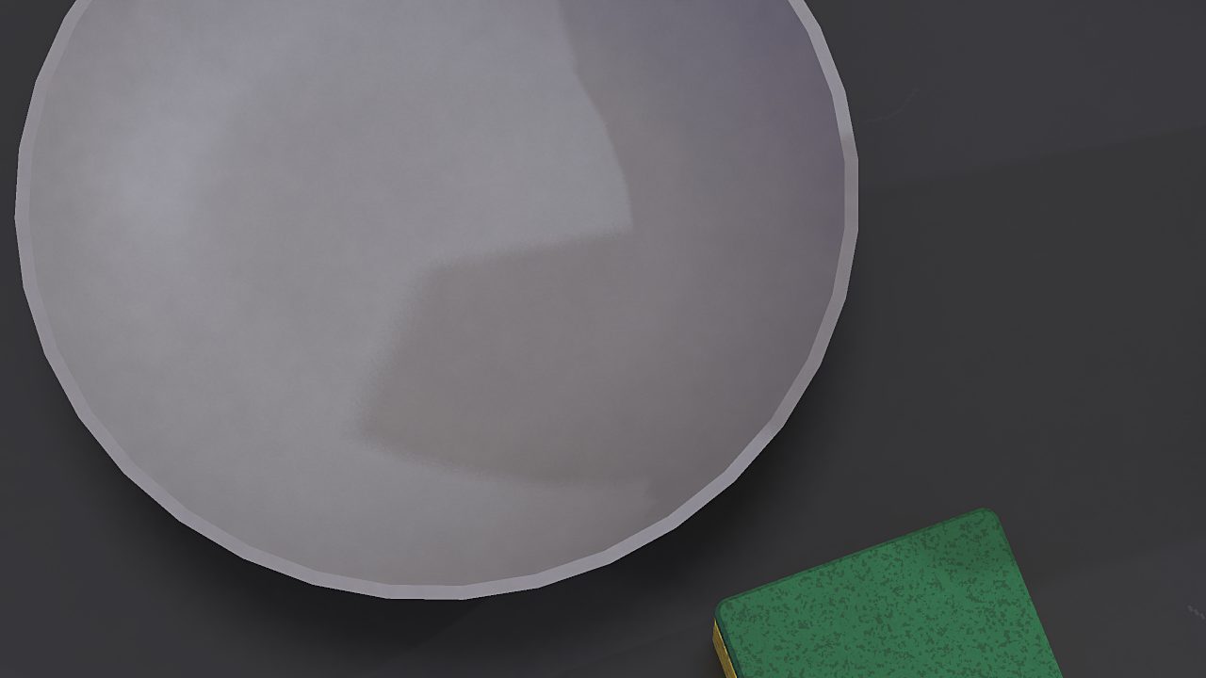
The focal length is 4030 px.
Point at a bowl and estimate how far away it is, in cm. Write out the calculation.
Position in the image: (436, 268)
Edges: (27, 299), (844, 299)
Size in the image = 844 − 27 = 817 px
Real size ≈ 17.5 cm
Depth = focal length × real size / size in the image = 4030 × 17.5 / 817 = 86.3 cm
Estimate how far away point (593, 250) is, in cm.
90.1
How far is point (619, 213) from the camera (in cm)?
90.4
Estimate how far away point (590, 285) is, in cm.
89.9
